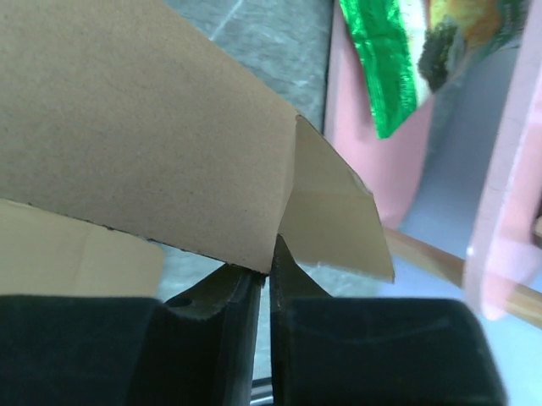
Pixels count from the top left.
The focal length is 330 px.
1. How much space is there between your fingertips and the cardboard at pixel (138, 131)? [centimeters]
8.0 cm
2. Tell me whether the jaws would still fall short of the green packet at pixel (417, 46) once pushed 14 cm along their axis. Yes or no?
yes
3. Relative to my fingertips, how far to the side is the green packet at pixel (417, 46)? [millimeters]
119 mm to the right
